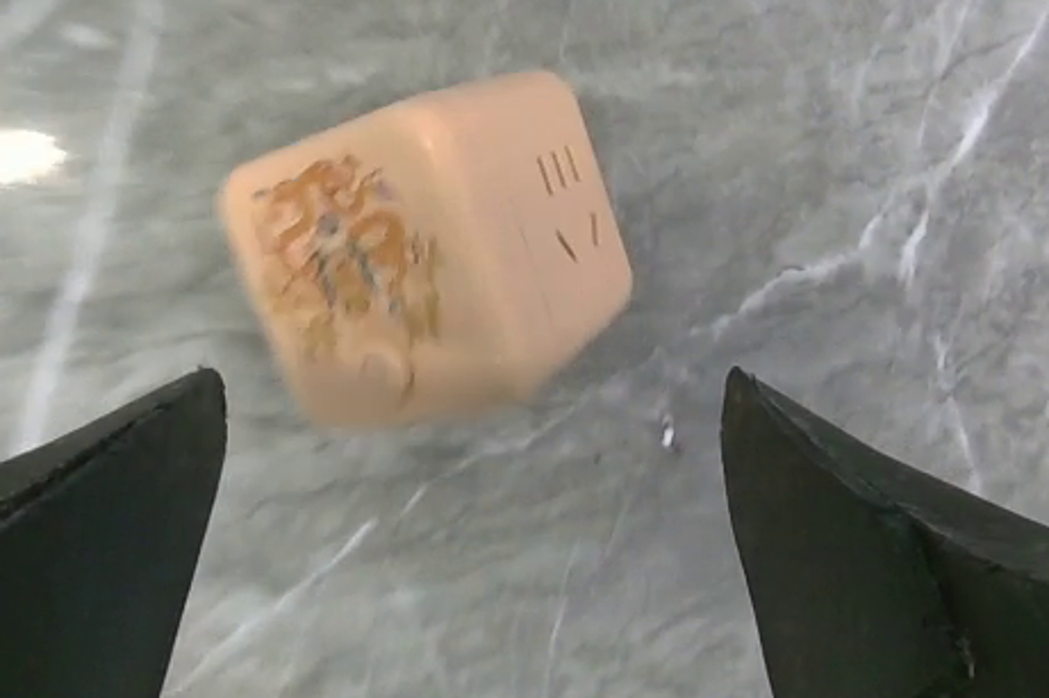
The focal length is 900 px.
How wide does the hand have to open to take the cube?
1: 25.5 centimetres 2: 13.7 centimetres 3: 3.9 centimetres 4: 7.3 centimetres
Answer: 4
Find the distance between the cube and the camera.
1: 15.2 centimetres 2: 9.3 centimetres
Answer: 1
